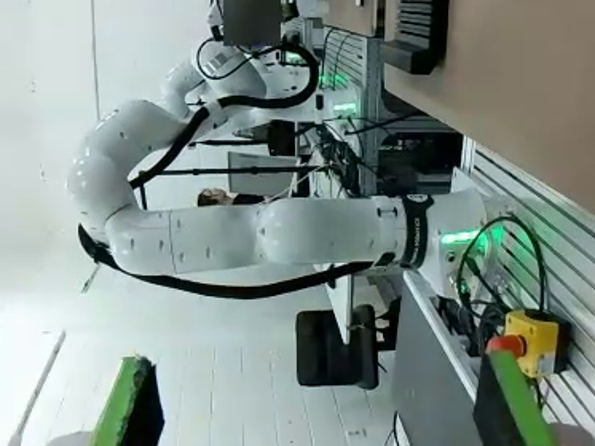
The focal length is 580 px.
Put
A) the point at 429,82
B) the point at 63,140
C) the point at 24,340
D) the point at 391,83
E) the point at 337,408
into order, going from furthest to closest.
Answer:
1. the point at 63,140
2. the point at 24,340
3. the point at 337,408
4. the point at 391,83
5. the point at 429,82

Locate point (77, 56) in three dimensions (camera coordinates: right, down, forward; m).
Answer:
(-1.948, -1.465, 4.672)

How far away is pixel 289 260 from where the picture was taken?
910 mm

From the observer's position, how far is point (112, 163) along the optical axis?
95.5 centimetres

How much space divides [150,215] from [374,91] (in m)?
1.232

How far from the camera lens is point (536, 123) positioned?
513 mm

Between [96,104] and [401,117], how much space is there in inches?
144.71

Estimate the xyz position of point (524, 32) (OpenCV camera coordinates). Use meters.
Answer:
(0.228, -0.190, 0.524)

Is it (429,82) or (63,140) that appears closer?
(429,82)

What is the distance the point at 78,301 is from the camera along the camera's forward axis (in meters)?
4.486

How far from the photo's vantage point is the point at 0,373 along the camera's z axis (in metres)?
3.514

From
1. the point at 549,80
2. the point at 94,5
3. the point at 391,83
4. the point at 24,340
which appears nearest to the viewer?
the point at 549,80

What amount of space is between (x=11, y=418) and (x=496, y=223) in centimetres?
329.9

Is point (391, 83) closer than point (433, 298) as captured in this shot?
Yes

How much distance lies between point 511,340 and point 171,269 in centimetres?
54.0

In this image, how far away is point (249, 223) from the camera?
0.938 m

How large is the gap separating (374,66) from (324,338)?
1.792m

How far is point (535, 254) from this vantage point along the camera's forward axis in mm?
789

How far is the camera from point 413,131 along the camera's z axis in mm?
2095

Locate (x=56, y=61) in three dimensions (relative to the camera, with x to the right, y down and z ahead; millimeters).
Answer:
(-2145, -1431, 4658)

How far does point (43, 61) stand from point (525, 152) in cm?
499.2

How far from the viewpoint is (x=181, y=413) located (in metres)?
3.398

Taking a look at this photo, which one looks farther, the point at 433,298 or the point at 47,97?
the point at 47,97
